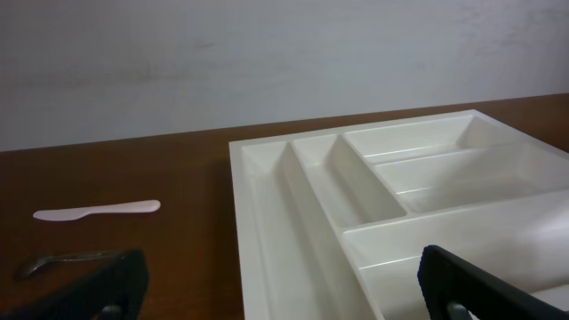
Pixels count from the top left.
Tell me: which way should the gripper move sideways to avoid the spoon seen at 40,260, left or right?
a. right
b. left
Answer:
a. right
Left or right: which way does the tray seen at 356,194 travel to reach the spoon seen at 40,260 in this shot?
a. right
b. left
Answer:
b. left
To head to the spoon seen at 40,260, should the tray seen at 356,194 move down or up in the image?
a. down
b. up
Answer:
a. down
